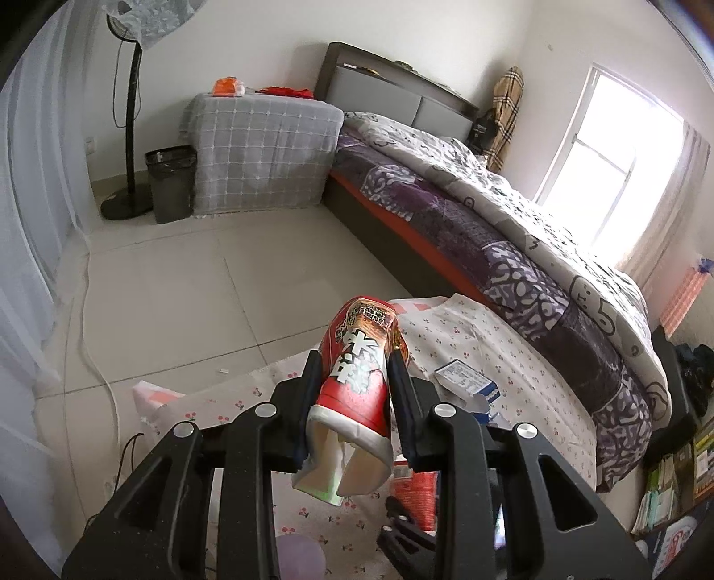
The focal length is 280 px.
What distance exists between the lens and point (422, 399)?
86 mm

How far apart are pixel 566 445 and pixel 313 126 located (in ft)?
4.49

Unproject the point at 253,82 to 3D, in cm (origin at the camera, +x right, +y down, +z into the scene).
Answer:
(-55.2, -111.5, 107.6)

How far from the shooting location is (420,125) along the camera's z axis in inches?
67.32

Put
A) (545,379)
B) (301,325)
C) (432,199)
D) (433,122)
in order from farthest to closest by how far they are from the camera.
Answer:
(433,122), (432,199), (301,325), (545,379)

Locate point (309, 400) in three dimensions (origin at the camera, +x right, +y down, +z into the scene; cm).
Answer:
(-1.6, 3.6, 8.6)

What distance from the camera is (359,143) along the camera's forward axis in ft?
4.07

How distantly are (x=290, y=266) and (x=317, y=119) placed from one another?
0.66 meters

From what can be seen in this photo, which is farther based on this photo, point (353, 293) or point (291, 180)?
point (291, 180)

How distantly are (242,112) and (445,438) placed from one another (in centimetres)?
114.7

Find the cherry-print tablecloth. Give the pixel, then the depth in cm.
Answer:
[513,357], 51.6 cm

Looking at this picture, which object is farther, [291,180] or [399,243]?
[291,180]

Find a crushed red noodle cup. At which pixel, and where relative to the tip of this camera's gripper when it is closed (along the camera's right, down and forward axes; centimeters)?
(353, 393), offset (-0.1, -0.1, -4.3)

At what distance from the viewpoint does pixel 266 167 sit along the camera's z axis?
1.05 m

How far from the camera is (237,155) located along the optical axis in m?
0.94

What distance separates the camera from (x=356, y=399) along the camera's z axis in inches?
3.39

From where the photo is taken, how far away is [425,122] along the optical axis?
171.8 centimetres

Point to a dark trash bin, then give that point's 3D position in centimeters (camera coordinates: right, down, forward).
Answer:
(172, 183), at (-72.3, -42.3, 83.9)

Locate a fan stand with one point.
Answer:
(130,134)

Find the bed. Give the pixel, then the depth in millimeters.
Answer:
(491, 214), 850 millimeters

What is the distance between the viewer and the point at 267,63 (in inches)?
40.58

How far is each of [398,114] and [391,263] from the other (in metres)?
1.19
